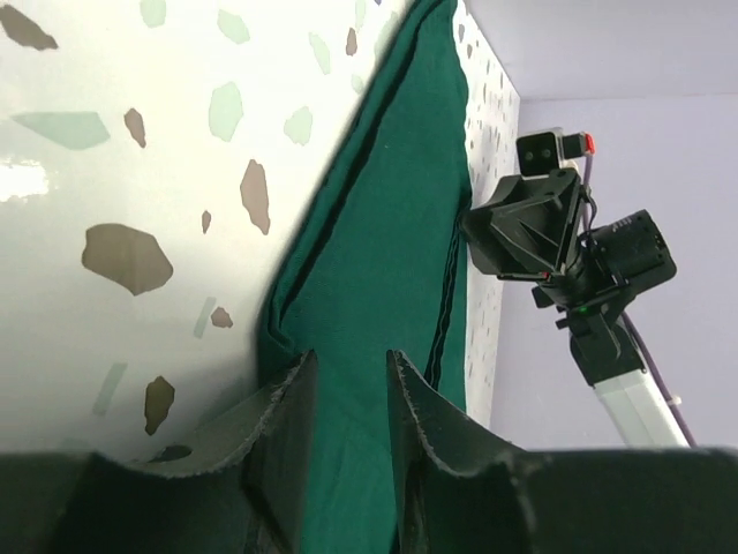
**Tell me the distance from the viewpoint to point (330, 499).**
~180 mm

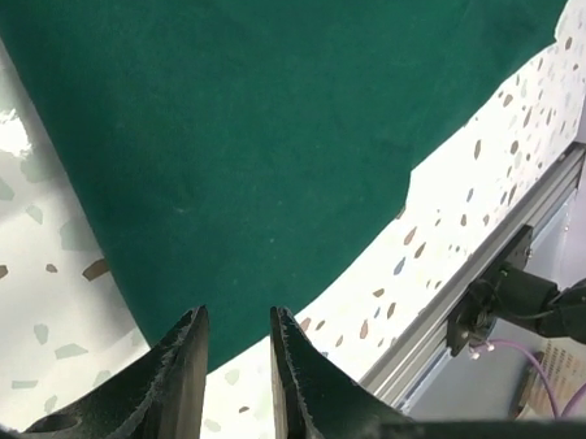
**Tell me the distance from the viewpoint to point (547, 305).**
~558 mm

